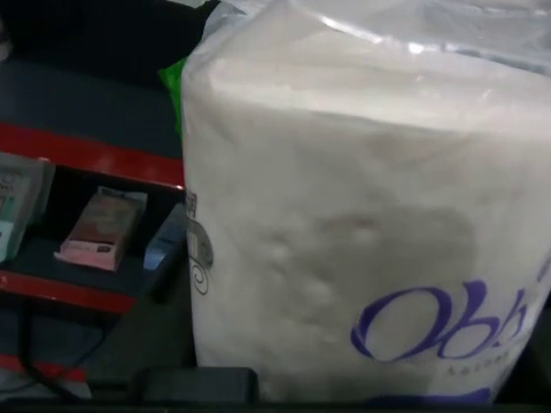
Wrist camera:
<question>If you stretched a string from the spot at (x=5, y=44) straight to the spot at (x=137, y=86), how long would it be?</question>
<answer>20.3 cm</answer>
<question>Tell me the distance from the viewpoint to the spot at (x=82, y=320).</question>
<answer>118.9 cm</answer>
<question>quick q: the spot at (x=5, y=44) farther from cam than the spot at (x=82, y=127)? Reply YES or NO.</question>
<answer>YES</answer>
<question>Measured from the camera, is the spot at (x=137, y=86) farther than the spot at (x=86, y=334)? Reply YES or NO.</question>
<answer>NO</answer>
<question>Can you tell how far the spot at (x=47, y=48) is from the camera?</question>
<answer>60.6 cm</answer>
<question>Please tell me the depth of the spot at (x=77, y=32) as seen from the camera.</question>
<answer>58.8 cm</answer>
